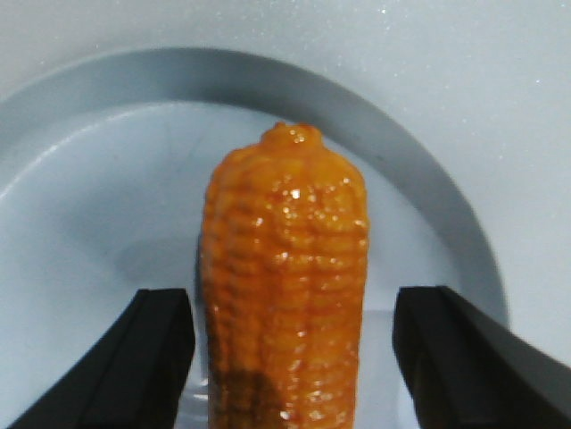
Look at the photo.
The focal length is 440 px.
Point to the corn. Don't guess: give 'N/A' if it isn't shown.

<285, 269>

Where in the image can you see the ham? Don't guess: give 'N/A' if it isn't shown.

N/A

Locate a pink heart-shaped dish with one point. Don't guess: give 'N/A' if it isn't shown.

N/A

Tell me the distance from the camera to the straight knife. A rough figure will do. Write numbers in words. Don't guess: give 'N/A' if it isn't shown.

N/A

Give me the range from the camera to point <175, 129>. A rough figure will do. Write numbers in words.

thirteen centimetres

